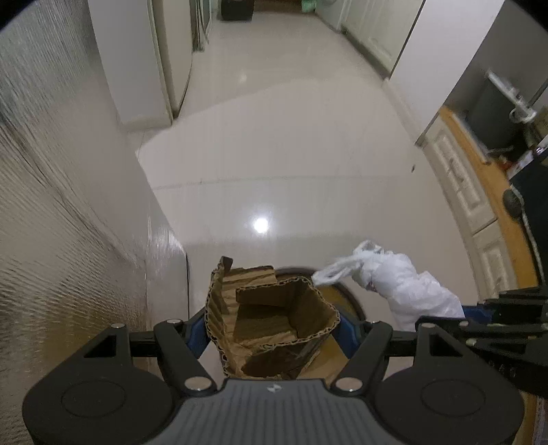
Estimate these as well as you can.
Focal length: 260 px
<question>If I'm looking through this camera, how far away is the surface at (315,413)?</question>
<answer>Around 0.05 metres.</answer>
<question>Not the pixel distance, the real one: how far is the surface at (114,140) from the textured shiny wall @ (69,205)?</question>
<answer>Around 0.12 metres.</answer>
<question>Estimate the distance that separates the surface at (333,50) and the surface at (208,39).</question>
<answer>Around 0.81 metres.</answer>
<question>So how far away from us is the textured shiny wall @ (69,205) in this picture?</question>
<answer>Around 0.14 metres.</answer>
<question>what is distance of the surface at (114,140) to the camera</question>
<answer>Around 0.22 metres.</answer>
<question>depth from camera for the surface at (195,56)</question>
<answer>Around 1.08 metres.</answer>
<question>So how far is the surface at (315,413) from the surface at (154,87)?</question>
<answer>Around 0.95 metres.</answer>
